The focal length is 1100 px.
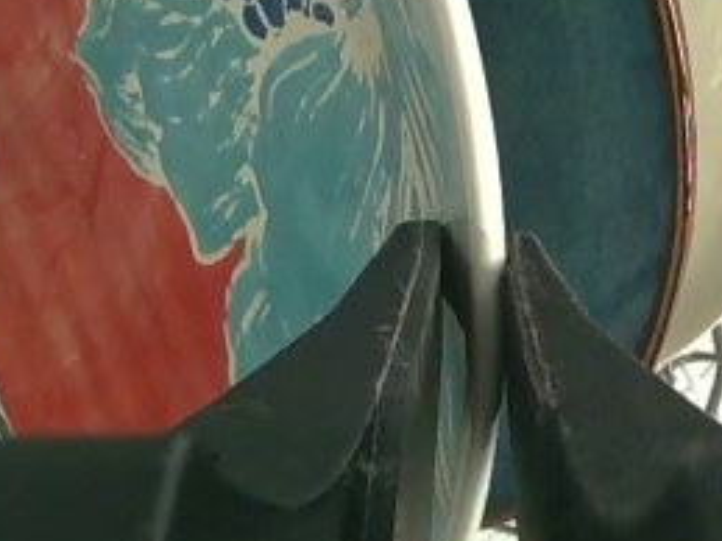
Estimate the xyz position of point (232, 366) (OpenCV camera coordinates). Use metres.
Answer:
(-0.025, 0.019, 0.228)

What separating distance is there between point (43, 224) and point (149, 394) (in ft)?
0.17

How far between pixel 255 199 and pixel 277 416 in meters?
0.12

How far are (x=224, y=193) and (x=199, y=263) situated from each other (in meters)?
0.02

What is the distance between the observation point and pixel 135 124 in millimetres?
235

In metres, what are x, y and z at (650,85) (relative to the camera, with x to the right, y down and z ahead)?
(0.045, -0.029, 0.166)

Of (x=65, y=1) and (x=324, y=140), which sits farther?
(x=65, y=1)

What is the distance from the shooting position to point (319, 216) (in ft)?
0.63

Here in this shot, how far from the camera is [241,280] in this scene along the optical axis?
0.720ft

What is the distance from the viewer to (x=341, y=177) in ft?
0.60

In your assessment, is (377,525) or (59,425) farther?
(59,425)

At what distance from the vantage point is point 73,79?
0.816 ft

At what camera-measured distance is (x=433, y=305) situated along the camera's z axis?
12.7cm

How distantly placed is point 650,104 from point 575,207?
0.03 m

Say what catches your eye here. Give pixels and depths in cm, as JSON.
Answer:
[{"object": "red-and-teal floral plate", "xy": [165, 4], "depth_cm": 21.3}]

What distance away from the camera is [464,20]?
5.03 inches

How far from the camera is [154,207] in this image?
0.24 meters
